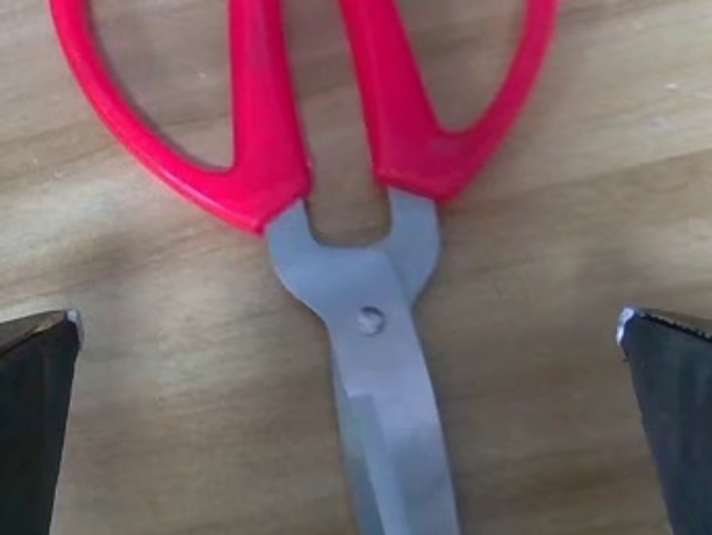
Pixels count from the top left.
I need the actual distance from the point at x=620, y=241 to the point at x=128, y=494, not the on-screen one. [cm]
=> 8.2 centimeters
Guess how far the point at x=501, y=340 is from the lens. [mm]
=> 122 millimeters
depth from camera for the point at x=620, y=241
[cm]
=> 12.8 centimeters
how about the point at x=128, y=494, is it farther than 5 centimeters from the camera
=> Yes
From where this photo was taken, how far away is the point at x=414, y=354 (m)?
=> 0.114 meters
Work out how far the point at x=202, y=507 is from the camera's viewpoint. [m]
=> 0.112 meters
